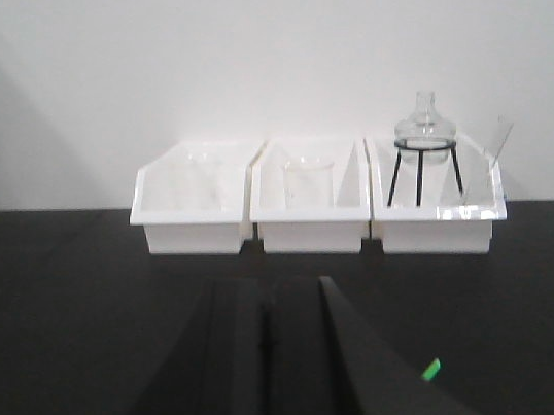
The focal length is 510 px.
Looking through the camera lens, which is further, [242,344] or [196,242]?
[196,242]

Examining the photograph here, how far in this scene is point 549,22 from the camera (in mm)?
750

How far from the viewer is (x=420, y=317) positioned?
20.39 inches

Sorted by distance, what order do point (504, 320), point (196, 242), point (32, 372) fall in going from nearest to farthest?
1. point (32, 372)
2. point (504, 320)
3. point (196, 242)

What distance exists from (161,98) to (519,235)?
0.586 m

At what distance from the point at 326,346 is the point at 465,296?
50.3 cm

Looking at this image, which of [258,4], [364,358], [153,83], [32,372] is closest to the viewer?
[364,358]

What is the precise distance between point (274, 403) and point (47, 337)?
0.511 m

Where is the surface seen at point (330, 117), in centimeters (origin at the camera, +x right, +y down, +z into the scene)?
(8.7, -14.8, 83.0)

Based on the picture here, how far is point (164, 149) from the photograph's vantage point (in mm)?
878

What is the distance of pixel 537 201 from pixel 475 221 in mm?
266

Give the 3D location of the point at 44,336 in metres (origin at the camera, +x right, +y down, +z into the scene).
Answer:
(-0.236, 0.131, 0.524)

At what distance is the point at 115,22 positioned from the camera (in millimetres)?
815

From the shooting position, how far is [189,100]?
0.844 meters

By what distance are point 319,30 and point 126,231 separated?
438mm

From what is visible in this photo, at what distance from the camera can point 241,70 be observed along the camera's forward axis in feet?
2.686

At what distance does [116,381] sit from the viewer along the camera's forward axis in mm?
448

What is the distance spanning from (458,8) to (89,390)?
27.55 inches

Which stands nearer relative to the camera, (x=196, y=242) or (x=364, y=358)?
(x=364, y=358)

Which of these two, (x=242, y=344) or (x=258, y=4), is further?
(x=258, y=4)

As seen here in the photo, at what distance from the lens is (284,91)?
0.823 meters

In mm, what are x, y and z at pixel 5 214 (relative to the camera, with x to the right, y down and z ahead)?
(-494, 13, 924)

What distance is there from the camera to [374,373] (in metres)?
0.080
